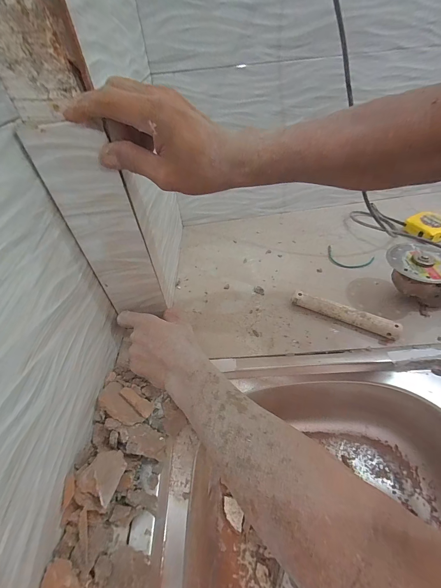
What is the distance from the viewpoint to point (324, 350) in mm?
396

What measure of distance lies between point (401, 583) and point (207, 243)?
0.569 metres

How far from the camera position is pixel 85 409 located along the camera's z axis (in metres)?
0.321

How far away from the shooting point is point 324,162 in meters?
0.251

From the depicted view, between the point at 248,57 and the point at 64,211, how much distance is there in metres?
0.440

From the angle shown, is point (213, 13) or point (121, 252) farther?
point (213, 13)

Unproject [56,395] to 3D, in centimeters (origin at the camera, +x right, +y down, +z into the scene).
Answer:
(-16.6, 10.3, 27.0)

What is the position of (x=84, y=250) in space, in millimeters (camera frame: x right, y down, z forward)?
(-169, -54, 330)

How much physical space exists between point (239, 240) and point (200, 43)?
0.350 metres

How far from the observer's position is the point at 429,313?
1.413 ft

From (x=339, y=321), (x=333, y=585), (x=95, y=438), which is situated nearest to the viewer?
(x=333, y=585)

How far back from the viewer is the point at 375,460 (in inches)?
15.90

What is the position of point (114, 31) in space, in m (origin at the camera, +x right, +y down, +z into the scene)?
(-0.121, -0.299, 0.303)

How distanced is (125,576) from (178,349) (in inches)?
8.00

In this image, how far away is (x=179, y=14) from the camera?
0.428 meters

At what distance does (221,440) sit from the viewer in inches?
9.08

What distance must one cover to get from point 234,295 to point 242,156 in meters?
0.278

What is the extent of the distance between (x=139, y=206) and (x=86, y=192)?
0.072m

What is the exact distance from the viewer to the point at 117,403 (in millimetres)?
328

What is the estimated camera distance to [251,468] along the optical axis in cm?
20.0

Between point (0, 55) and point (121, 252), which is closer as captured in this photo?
point (0, 55)

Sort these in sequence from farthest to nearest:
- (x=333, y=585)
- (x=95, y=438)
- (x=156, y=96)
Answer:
(x=95, y=438)
(x=156, y=96)
(x=333, y=585)

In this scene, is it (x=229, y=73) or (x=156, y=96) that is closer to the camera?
(x=156, y=96)
